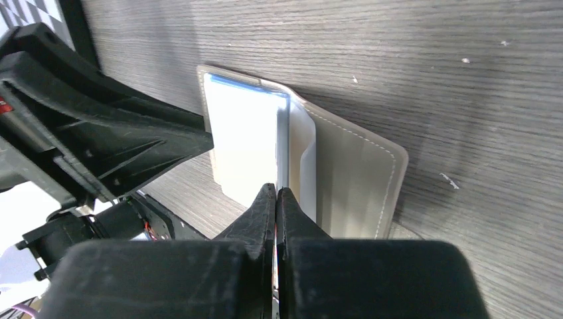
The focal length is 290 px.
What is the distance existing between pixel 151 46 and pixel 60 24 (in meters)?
0.148

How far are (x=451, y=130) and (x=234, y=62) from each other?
13.1 centimetres

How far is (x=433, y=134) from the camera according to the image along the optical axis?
0.399 ft

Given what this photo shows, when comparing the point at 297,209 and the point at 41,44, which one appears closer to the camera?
the point at 297,209

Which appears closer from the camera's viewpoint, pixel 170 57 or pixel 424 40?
pixel 424 40

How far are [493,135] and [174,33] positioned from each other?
0.688 feet

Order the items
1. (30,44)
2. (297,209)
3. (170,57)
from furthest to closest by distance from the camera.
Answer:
1. (170,57)
2. (30,44)
3. (297,209)

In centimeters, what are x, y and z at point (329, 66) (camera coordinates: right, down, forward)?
(2.3, -4.6, 14.0)

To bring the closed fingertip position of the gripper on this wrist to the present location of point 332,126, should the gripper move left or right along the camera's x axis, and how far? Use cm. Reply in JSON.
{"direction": "right", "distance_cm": 2.9}

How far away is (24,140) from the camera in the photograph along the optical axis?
0.155m

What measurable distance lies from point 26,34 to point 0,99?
1.72 inches

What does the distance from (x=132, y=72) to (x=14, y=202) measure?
535 millimetres

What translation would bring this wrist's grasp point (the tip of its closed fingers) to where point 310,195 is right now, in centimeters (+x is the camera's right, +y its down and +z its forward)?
(2.0, 0.5, 2.9)

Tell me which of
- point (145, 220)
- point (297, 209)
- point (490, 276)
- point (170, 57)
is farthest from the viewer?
point (145, 220)

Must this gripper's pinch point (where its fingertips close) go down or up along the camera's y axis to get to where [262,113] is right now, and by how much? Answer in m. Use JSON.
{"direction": "up", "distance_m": 0.046}

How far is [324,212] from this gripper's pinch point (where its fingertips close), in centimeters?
4.8

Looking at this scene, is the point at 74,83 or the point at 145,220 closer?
the point at 74,83

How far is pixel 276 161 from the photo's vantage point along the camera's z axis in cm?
18.0

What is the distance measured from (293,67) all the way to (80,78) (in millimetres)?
131

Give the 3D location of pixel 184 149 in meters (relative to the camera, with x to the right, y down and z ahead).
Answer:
(-0.072, -0.008, 0.211)

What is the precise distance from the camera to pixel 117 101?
0.622 ft

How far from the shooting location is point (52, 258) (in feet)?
1.198

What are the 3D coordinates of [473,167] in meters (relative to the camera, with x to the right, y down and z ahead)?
(0.078, 0.003, 0.117)

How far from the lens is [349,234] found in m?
0.177

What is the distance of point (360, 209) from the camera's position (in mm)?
163

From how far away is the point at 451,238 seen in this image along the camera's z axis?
0.137m

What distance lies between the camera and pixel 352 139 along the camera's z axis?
14.8cm
